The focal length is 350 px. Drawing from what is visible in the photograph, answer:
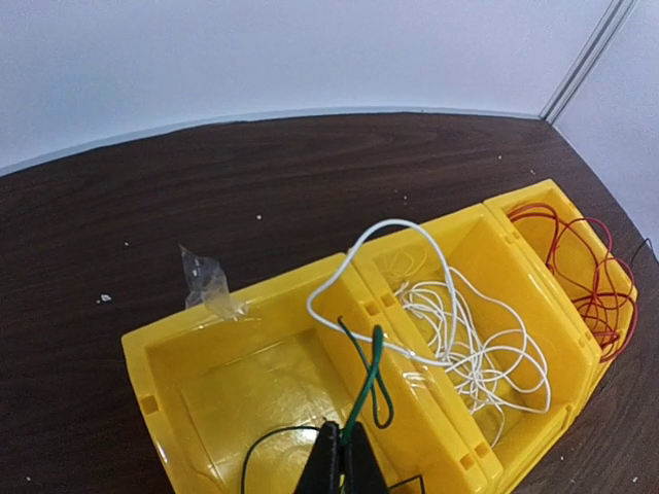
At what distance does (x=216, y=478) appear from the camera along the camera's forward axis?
16.6 centimetres

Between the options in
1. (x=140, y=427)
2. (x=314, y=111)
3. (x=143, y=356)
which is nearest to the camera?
(x=143, y=356)

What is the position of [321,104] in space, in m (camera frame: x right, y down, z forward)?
(-0.021, -0.194, 0.410)

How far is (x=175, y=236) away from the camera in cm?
25.3

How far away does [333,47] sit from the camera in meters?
0.345

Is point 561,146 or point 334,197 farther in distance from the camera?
point 561,146

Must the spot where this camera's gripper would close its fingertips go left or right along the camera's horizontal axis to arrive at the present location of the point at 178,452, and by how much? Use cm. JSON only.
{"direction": "left", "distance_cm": 6.4}

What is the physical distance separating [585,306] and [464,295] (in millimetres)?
136

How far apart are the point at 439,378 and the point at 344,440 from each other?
86 mm

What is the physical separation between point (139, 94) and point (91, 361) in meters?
0.264

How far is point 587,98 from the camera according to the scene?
1.726ft

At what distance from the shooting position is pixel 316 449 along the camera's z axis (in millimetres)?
77

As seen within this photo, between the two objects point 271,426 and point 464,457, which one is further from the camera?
point 271,426

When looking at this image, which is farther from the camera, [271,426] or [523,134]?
[523,134]

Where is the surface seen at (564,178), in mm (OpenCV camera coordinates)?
(357, -125, 459)

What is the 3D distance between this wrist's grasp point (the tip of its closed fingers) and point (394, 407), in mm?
80

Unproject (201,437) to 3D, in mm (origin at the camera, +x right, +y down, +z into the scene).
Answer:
(-82, 107, 177)

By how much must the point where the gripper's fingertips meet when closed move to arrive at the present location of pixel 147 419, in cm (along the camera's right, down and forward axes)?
(-7.7, 1.2, 2.1)

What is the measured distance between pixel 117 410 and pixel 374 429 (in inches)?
6.43

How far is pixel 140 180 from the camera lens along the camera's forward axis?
27.4 centimetres

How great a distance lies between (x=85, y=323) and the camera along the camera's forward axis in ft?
0.646

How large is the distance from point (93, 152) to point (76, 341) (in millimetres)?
198

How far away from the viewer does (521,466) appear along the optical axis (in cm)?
17.3

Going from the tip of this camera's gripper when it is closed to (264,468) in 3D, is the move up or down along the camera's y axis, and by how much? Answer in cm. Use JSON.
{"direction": "down", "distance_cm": 7.2}

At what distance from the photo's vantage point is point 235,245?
0.858 feet

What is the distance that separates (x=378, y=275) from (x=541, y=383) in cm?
14.7

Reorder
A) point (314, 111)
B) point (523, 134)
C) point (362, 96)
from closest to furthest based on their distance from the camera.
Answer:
1. point (314, 111)
2. point (362, 96)
3. point (523, 134)
